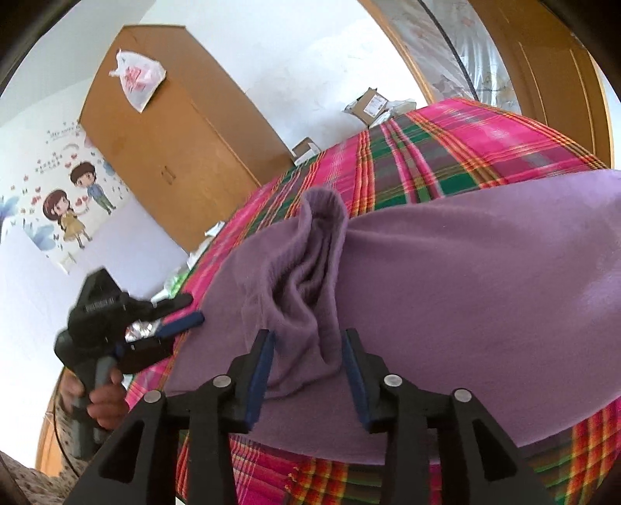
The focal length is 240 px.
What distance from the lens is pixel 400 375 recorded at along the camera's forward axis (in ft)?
0.340

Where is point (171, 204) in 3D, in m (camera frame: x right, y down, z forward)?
(-0.824, -0.403, 1.227)

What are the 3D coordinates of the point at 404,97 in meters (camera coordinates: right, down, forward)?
(0.579, -1.041, 1.058)

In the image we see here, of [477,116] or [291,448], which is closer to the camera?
[291,448]

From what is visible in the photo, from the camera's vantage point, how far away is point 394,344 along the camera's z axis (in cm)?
11.8

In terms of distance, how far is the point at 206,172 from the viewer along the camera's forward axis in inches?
41.02

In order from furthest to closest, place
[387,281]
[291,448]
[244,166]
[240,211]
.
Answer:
[244,166], [240,211], [387,281], [291,448]

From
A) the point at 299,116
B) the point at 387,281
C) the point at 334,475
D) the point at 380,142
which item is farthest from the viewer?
the point at 299,116

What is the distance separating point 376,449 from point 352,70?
5.161 feet

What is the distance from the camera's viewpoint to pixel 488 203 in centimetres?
13.0

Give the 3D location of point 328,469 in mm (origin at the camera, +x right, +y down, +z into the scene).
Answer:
(11, 103, 92)

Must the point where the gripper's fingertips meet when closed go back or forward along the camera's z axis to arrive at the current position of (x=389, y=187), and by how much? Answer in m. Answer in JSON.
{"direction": "forward", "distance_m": 0.130}

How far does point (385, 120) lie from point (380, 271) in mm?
1198

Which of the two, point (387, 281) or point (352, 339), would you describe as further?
point (387, 281)

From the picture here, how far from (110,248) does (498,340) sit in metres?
1.629

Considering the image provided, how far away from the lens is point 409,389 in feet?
0.233

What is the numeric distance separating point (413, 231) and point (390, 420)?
135 millimetres

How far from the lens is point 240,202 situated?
114.2 centimetres

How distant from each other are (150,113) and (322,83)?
0.987m

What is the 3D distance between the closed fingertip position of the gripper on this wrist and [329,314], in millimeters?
22

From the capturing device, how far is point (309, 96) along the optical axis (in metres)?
1.167

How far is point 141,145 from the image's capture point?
3.108 ft

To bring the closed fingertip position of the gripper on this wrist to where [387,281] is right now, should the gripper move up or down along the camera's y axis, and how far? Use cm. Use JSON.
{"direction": "up", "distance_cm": 3.0}

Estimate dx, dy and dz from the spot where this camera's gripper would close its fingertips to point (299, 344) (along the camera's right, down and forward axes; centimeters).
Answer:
(-0.6, 0.5, 0.2)

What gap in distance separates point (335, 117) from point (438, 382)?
152.6 centimetres

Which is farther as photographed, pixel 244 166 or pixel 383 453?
pixel 244 166

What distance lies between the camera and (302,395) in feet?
0.417
